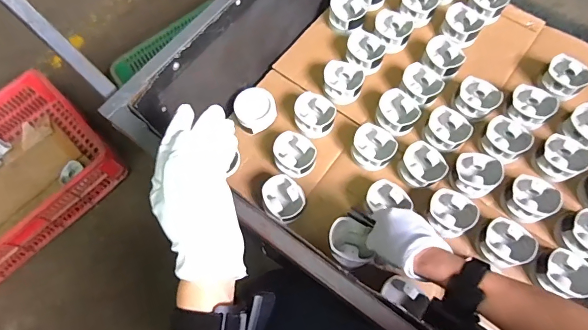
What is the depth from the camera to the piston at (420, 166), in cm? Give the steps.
Opposite edges: (407, 147), (440, 180)
Physical size across the line of sight ≈ 8.4 cm
Size in pixels = √((440 − 407)² + (180 − 147)²) = 47 px
Focal length ≈ 370 px
Distance from the camera = focal length × physical size / size in pixels = 370 × 8.4 / 47 = 66.1 cm
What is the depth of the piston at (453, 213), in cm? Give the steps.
Opposite edges: (427, 214), (479, 214)
Physical size across the line of sight ≈ 8.9 cm
Size in pixels = 479 − 427 = 52 px
Distance from the camera = focal length × physical size / size in pixels = 370 × 8.9 / 52 = 63.3 cm
